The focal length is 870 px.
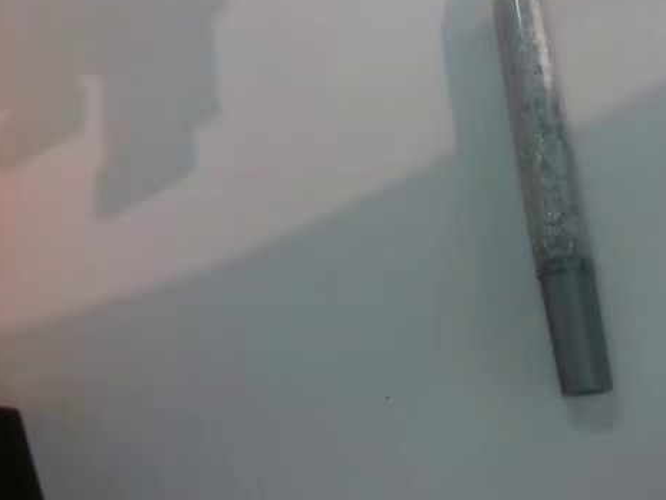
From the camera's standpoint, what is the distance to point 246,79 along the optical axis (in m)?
0.268

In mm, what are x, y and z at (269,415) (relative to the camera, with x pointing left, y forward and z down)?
(17, 238, 45)

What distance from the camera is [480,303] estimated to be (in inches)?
9.10

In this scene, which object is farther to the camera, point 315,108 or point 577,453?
point 315,108

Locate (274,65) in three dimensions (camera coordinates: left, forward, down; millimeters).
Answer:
(18, 267, -57)

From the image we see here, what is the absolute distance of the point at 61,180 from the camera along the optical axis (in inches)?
10.88

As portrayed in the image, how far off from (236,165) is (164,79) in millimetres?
41

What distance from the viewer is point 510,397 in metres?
0.223

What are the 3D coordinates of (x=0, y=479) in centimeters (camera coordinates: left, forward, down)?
(8.8, 23.3, 6.0)

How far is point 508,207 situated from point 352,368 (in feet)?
0.198

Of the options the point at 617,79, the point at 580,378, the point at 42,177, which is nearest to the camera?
the point at 580,378

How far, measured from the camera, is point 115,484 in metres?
0.245

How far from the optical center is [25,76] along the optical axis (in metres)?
0.291

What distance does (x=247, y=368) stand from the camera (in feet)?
0.799

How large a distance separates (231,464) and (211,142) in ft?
0.313

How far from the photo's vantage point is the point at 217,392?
244 millimetres

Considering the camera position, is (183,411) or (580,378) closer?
(580,378)

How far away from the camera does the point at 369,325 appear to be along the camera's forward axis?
0.237m

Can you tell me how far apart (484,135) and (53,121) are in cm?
13.9

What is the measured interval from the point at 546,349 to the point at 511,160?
0.173 ft

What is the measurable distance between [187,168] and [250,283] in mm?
43

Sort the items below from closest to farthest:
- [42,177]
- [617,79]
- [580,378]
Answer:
[580,378] → [617,79] → [42,177]

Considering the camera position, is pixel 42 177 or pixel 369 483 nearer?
pixel 369 483
